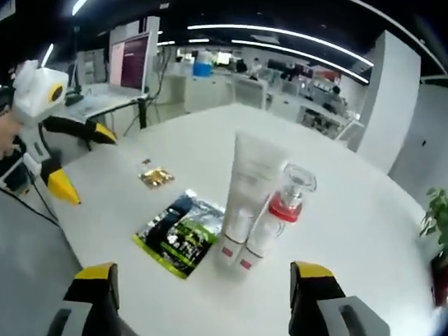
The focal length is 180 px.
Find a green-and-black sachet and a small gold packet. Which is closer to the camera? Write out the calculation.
Green-and-black sachet: at (182, 226), depth ≈ 29.8 cm
Small gold packet: at (156, 178), depth ≈ 40.0 cm
Depths: 29.8 < 40.0
Answer: green-and-black sachet
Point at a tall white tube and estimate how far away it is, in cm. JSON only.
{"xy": [250, 188], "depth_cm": 19.2}
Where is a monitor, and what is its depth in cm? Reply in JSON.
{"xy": [132, 60], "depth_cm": 48.0}
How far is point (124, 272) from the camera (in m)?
0.224
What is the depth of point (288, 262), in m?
0.258
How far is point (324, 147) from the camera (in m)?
0.710
